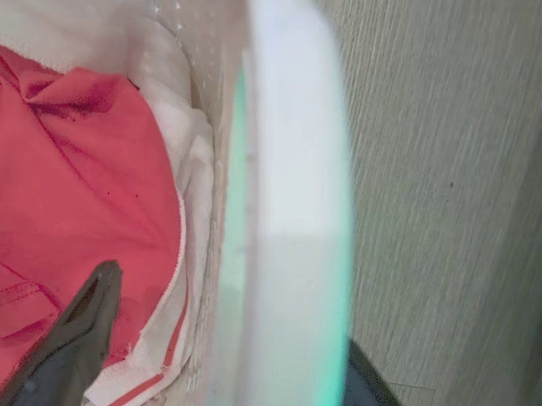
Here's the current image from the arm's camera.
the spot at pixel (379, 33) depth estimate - 19.9 cm
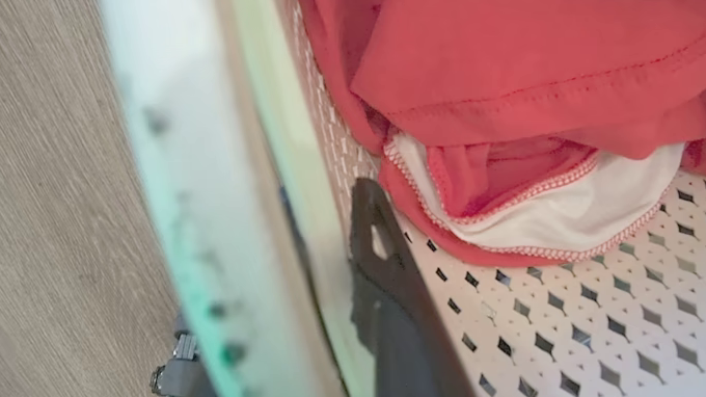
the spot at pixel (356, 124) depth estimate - 14.5 cm
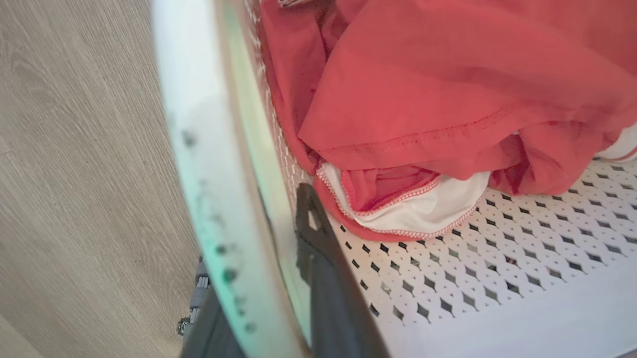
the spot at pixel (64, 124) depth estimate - 31.8 cm
